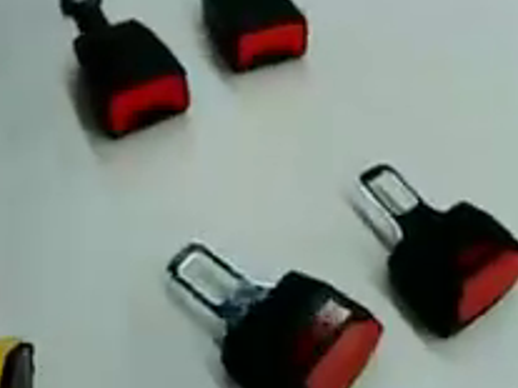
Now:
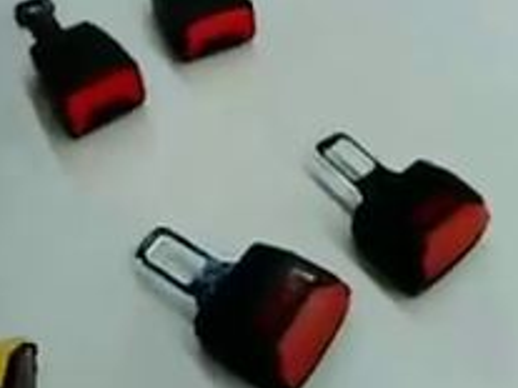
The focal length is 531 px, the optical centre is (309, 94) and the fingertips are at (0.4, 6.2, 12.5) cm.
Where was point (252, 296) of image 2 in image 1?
[285, 327]
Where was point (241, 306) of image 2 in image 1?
[273, 336]
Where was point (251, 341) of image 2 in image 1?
[280, 373]
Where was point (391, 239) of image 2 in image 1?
[428, 280]
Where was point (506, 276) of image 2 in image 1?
out of view
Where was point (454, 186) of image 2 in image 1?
[495, 232]
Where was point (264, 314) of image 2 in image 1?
[295, 346]
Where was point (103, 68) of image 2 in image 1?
[149, 70]
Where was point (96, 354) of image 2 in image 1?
[117, 368]
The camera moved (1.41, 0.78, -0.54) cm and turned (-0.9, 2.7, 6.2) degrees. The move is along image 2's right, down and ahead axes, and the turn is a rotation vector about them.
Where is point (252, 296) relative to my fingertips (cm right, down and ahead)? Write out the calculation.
In image 1: (285, 327)
Lens distortion: too large to triangulate
Depth by eye ≈ 19.2 cm
Right of the camera ≈ -2.2 cm
Down from the camera ≈ 7.8 cm
Offset = (right, down, depth) − fingertips = (-2.2, 7.8, 19.2) − (0.4, 6.2, 12.5) = (-2.6, 1.6, 6.7) cm
Between the fingers? no
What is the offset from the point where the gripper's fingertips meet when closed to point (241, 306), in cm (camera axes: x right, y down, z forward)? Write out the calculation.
In image 1: (273, 336)
Lens distortion: too large to triangulate
Depth by eye ≈ 19.0 cm
Right of the camera ≈ -2.6 cm
Down from the camera ≈ 8.1 cm
Offset = (right, down, depth) − fingertips = (-2.6, 8.1, 19.0) − (0.4, 6.2, 12.5) = (-3.0, 1.9, 6.5) cm
Between the fingers? no
